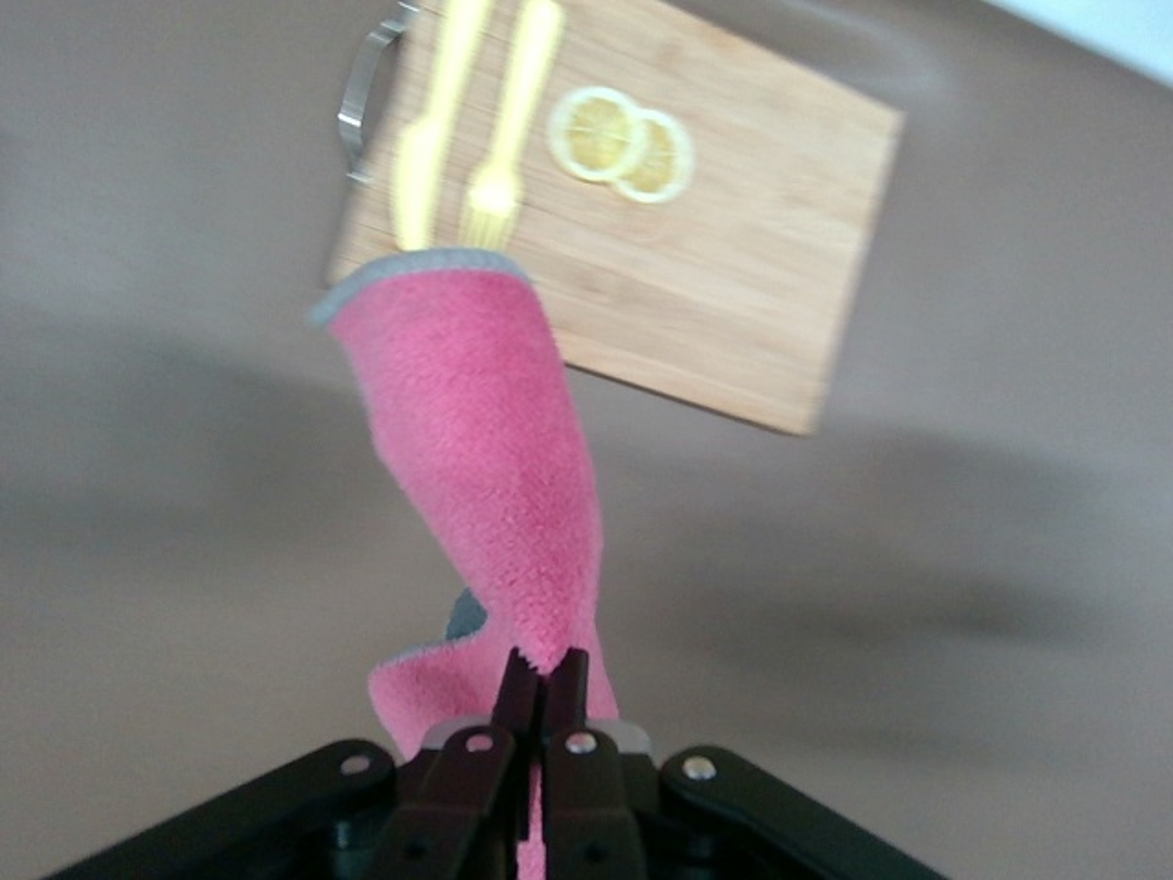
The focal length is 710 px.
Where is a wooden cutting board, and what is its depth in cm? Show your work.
Location: (706, 297)
Endpoints: (640, 386), (739, 39)
Apparent size = sqrt((739 - 640)**2 + (386 - 39)**2) = 361 px
Physical size ~ 24.1 cm
Distance from the camera = focal length * physical size / apparent size = 710 * 24.1 / 361 = 47.4 cm
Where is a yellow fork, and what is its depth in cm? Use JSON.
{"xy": [495, 193], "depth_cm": 43.3}
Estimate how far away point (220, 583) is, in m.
0.431
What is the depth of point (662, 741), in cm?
50.7
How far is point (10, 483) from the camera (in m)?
0.402
